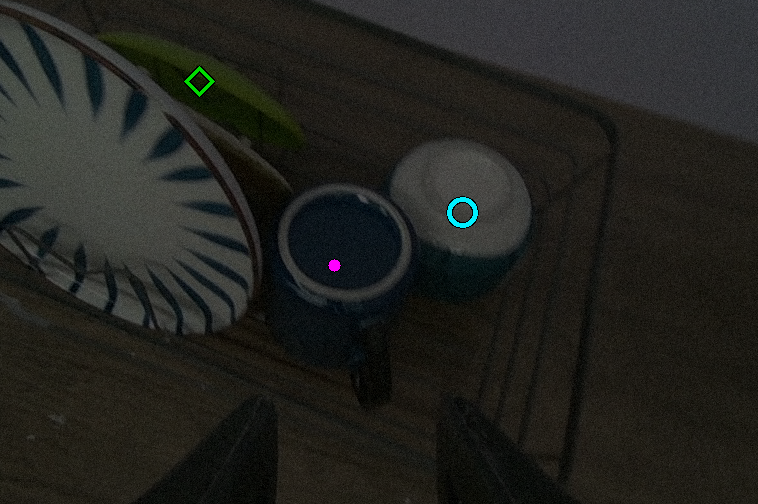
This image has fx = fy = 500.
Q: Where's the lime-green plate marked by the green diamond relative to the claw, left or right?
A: left
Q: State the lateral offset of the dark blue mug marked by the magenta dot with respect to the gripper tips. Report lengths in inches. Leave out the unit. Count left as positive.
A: 0.5
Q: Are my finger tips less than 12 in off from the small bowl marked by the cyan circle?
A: Yes
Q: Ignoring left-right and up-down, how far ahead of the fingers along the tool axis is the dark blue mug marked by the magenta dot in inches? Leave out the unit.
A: 6.2
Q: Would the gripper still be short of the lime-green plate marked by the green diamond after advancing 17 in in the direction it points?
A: No
